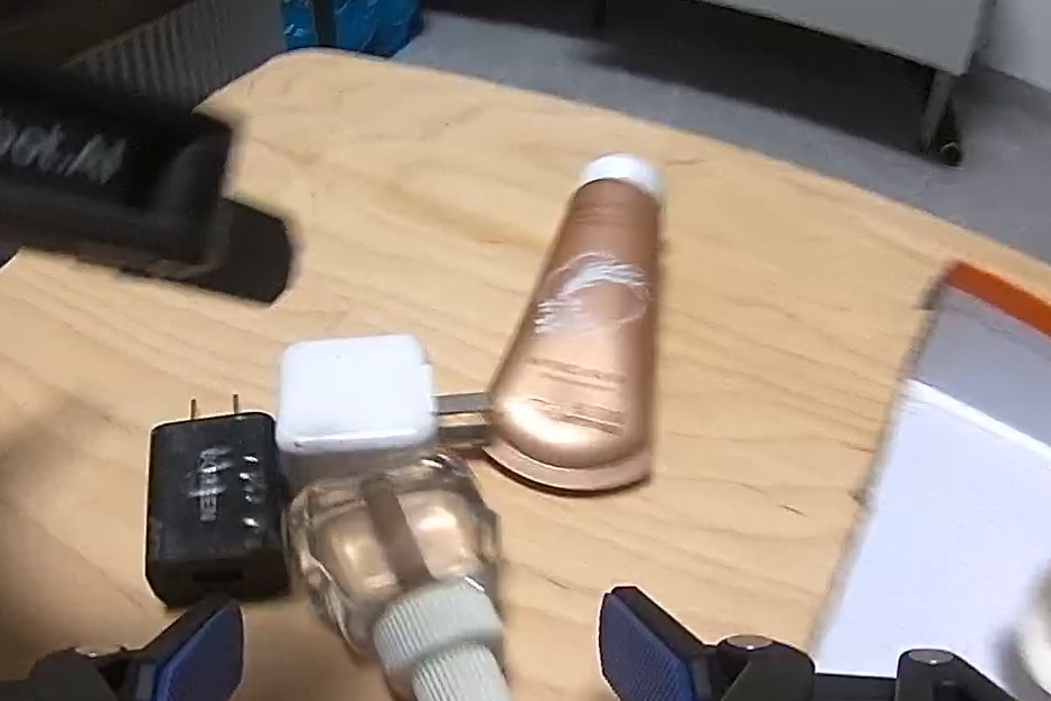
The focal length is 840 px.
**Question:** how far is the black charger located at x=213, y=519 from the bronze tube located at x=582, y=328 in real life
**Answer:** ~4.6 inches

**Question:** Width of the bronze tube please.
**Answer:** ~1.7 inches

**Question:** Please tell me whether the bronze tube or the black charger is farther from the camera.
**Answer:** the bronze tube

